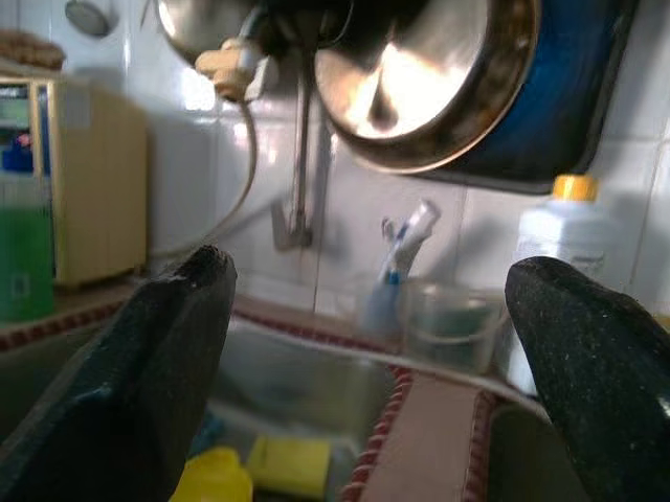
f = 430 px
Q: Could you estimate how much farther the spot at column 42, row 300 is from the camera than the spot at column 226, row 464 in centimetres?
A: About 7.4 centimetres
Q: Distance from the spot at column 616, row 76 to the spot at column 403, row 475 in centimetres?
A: About 44.0 centimetres
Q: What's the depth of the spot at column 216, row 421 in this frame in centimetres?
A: About 49.6 centimetres
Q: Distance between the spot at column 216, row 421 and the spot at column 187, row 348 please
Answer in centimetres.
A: About 48.2 centimetres
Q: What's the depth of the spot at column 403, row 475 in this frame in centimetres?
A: About 30.4 centimetres
